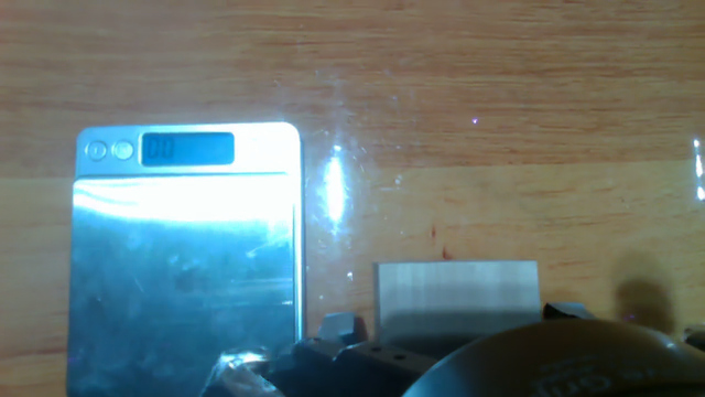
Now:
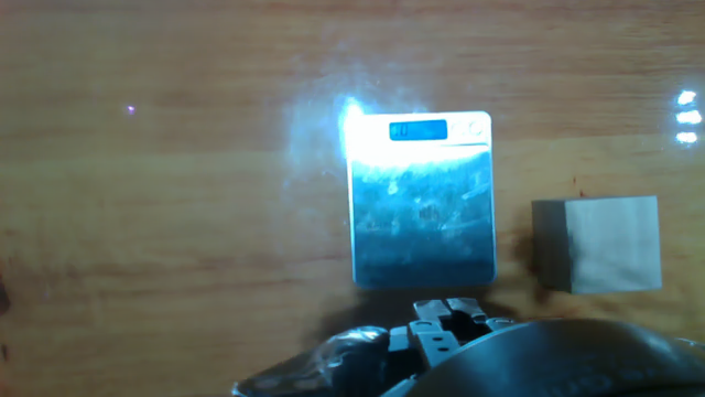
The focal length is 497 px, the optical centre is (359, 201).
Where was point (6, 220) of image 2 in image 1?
out of view
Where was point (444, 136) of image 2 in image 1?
[228, 158]
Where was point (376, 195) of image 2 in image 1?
[107, 251]
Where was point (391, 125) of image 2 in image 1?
[147, 138]
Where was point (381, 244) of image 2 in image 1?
[111, 331]
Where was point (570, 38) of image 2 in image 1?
[426, 22]
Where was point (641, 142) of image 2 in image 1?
[536, 177]
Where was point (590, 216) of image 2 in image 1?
[422, 288]
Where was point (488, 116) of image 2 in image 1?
[295, 129]
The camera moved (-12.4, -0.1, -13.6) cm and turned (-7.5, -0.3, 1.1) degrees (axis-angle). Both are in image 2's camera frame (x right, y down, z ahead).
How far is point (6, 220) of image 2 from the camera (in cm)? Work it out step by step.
In image 1: out of view, so can't triangulate
Depth by eye ≈ 37.8 cm
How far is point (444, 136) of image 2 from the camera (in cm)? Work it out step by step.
In image 1: (228, 158)
Lens distortion: small
Without the rotation = (228, 158) rotated by (7.5, 0.3, -1.1) degrees = (227, 94)
Shift in x = 227 - 444 = -217 px
Pixels from centre = 227 - 359 = -132 px
Depth = (focal length × move right - pixels from centre × move ahead) / shift = (497 × (-12.4) - (-132) × (-13.6)) / (-217) = (-6162.8 - 1795.2) / (-217) = -7958 / (-217) = 36.7 cm
